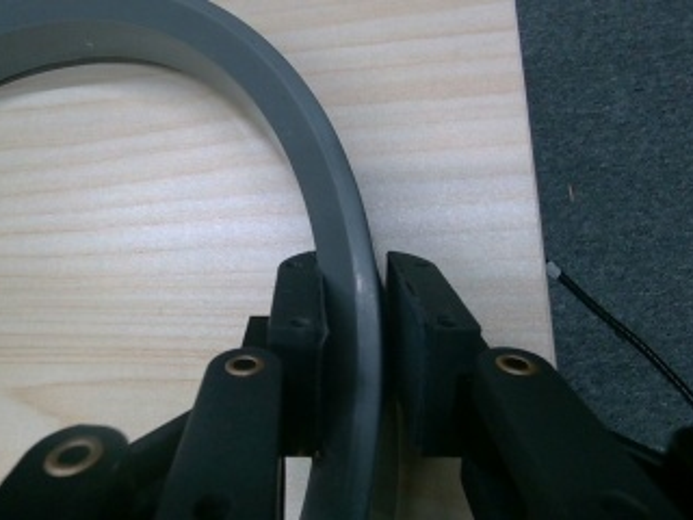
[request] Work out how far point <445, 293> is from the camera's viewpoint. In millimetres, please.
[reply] About 84 millimetres.
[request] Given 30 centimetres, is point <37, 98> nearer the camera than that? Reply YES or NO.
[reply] YES.
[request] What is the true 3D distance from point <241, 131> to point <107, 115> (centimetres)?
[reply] About 5.3 centimetres.
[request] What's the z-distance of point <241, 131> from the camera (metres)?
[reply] About 0.146 metres.
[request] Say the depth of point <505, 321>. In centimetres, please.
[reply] About 11.4 centimetres.
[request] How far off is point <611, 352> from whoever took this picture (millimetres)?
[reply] About 710 millimetres.
